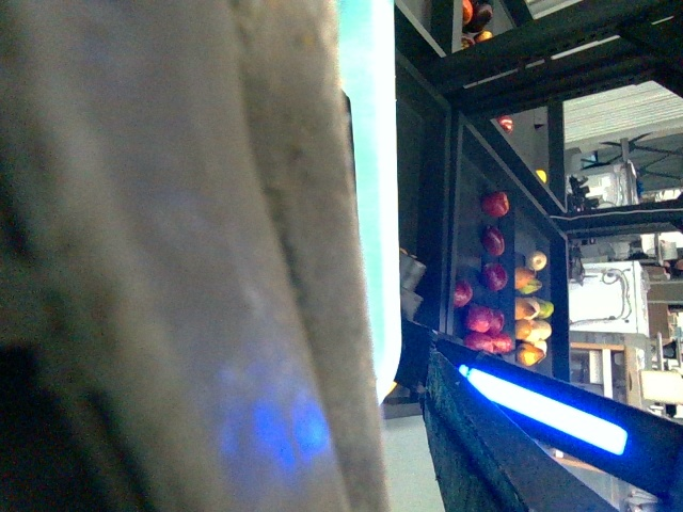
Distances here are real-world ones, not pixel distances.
- Distance of point <47, 458> relative to point <45, 73>?
- roughly 8.1 cm
- From point <626, 440>, how far is point <125, 160>?
- roughly 33.0 cm
- In this picture, how far from the camera is point <125, 160>?
- roughly 9.6 cm
- Find which of point <94, 221> and point <626, 440> lies farther from the camera.
- point <626, 440>
